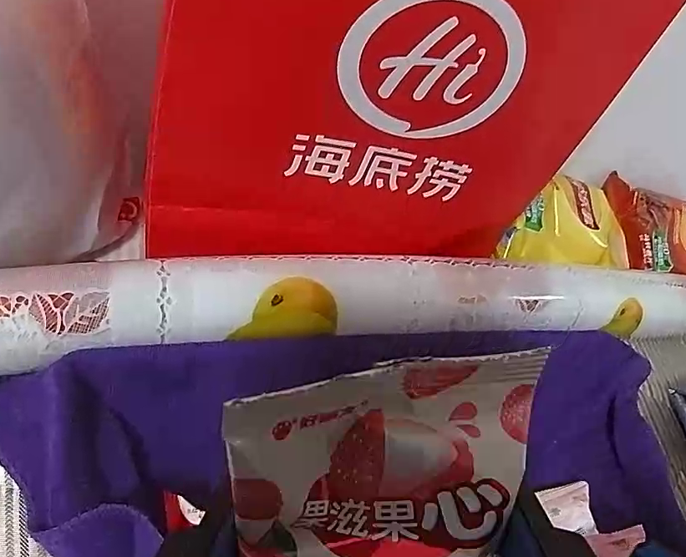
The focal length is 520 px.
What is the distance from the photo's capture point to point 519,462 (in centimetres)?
9.3

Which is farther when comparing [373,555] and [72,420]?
[72,420]

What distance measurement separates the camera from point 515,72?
0.215m

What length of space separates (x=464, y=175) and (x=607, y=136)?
0.256 metres

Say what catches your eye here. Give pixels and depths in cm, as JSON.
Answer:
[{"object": "duck-print roll", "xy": [217, 308], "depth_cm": 21.7}, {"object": "purple cloth", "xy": [92, 417], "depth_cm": 19.3}, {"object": "red paper bag", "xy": [384, 24], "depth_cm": 18.8}, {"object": "strawberry fruit-snack packet", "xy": [376, 492], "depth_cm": 8.8}]

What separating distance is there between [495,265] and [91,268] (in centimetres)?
21.2

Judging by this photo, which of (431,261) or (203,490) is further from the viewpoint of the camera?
(431,261)

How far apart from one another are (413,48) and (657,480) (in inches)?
11.18

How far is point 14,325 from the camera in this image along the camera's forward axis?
0.598ft

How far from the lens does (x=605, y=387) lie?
29.9 cm

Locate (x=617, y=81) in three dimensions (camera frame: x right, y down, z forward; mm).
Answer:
(139, -108, 227)

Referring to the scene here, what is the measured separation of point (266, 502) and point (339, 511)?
14 mm

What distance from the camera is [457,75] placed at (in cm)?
21.3

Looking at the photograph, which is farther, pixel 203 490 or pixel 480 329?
pixel 480 329

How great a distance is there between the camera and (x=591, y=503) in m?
0.262

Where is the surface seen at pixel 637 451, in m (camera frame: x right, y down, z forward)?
(0.187, 0.105, 0.273)

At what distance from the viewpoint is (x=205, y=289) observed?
0.708 ft

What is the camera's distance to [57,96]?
0.185m
